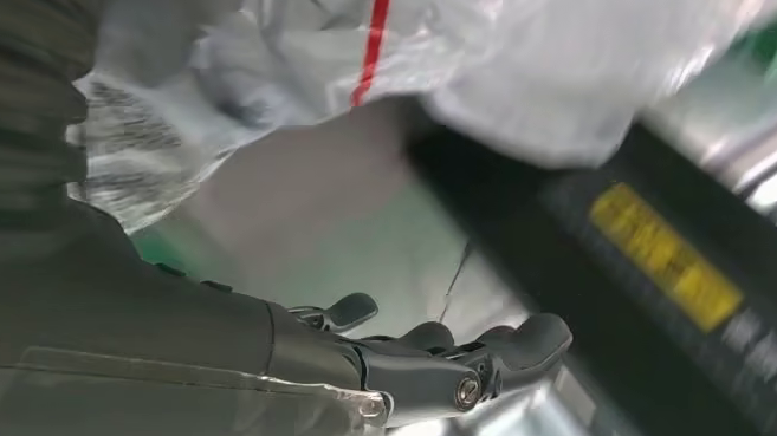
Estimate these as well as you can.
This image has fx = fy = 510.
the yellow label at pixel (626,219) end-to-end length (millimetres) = 93
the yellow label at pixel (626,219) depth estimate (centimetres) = 29.1
